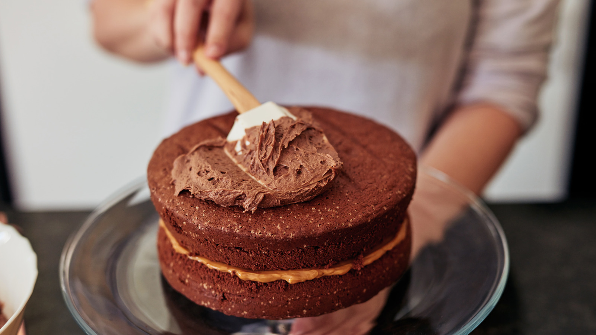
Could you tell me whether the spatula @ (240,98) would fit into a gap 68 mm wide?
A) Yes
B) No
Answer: A)
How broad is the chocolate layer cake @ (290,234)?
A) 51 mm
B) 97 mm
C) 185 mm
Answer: C)
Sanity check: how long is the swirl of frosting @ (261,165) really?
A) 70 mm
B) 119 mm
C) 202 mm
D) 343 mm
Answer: B)
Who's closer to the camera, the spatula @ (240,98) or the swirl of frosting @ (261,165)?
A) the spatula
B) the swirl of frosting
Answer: B)
